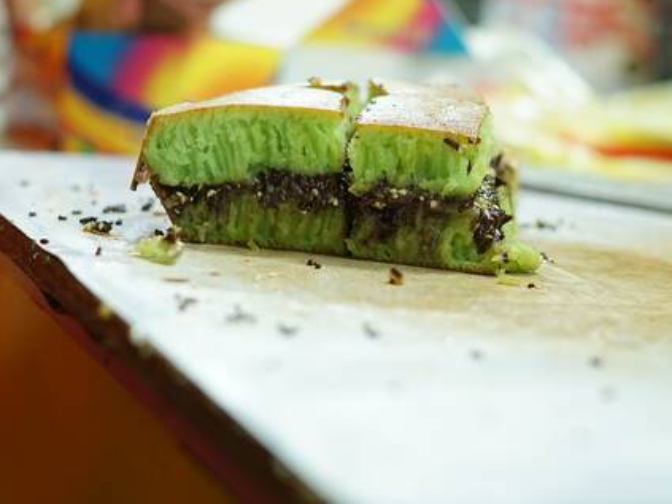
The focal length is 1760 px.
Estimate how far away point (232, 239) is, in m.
0.526
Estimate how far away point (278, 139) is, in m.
0.524
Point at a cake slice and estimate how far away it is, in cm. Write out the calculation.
Pixel: (339, 175)
Edges: (142, 153), (510, 194)
Size in pixels = √((510 - 142)² + (194 - 153)²) = 370 px
Physical size ≈ 11.0 cm
Depth = focal length · physical size / size in pixels = 1760 · 11.0 / 370 = 52.3 cm
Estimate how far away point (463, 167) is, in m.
0.508
